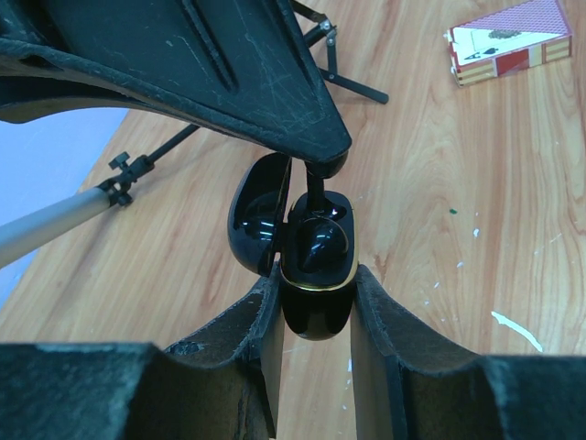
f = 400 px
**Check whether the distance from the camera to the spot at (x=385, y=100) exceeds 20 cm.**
Yes

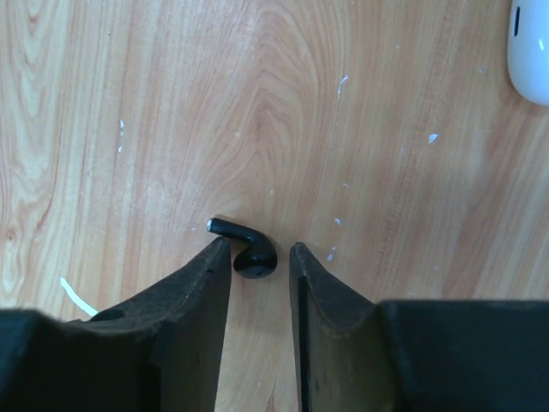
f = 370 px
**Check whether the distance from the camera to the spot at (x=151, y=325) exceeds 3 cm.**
Yes

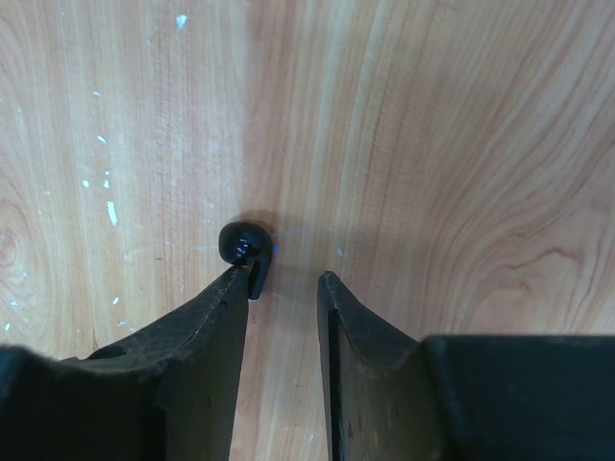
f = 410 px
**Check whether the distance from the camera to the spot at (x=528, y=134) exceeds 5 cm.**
Yes

